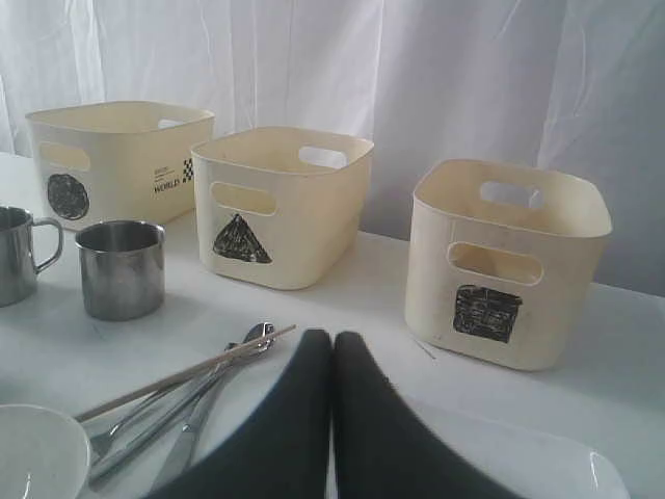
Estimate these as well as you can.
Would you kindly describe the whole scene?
Three cream bins with handle openings stand in a row on a white surface, marked with a dark circle, triangle and square, in front of a pale curtain-like backdrop. Two shiny metal cups are on the left, with a few metal utensils, a thin brown stick and white dishware nearer the camera. A dark, pointed gripper reaches in from the bottom of the view.
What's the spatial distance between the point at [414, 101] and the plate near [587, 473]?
About 52.6 centimeters, straight-line.
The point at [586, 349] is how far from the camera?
Its depth is about 52.5 centimeters.
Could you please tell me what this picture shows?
The picture shows three cream-coloured bins, two metal cups, some utensils and white dishware on a white surface, with a dark gripper in the foreground.
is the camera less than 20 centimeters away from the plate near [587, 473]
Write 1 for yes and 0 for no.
0
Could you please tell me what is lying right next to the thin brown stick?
Some metal utensils are lying right next to the stick.
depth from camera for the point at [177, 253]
Looks like 67.1 centimeters.
